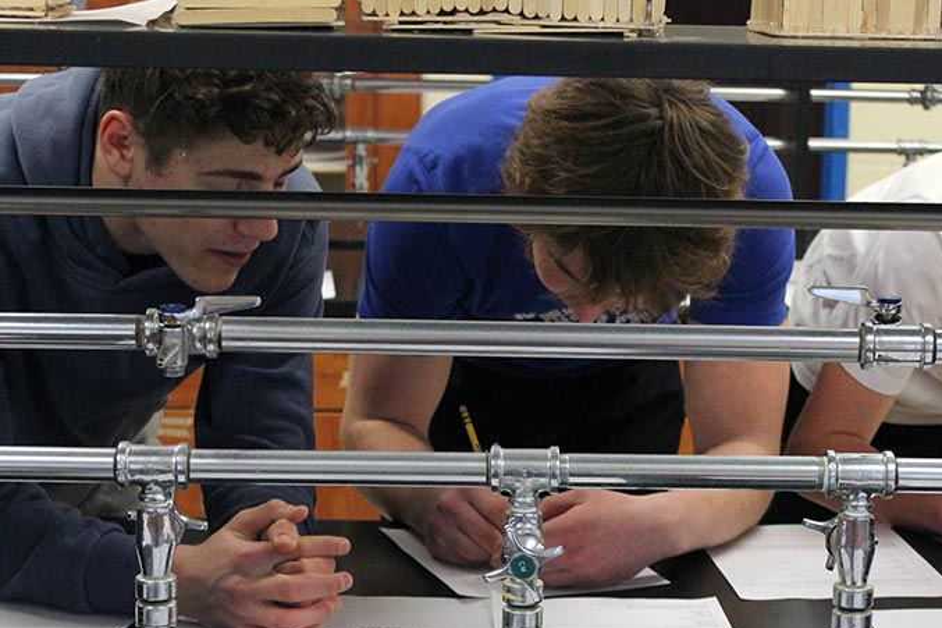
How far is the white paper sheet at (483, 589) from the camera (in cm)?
164.5
